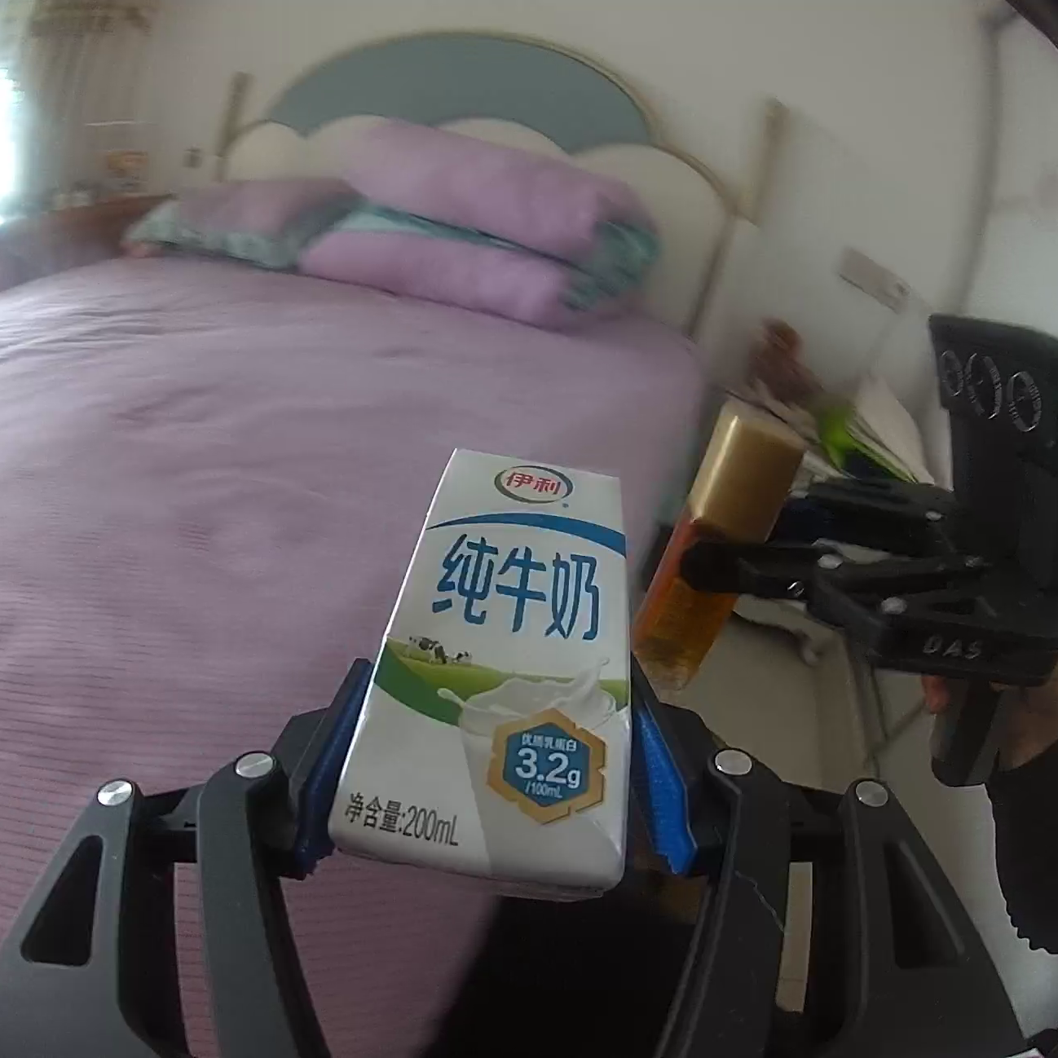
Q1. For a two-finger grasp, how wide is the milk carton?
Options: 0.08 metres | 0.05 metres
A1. 0.05 metres

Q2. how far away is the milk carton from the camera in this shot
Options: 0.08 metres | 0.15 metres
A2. 0.08 metres

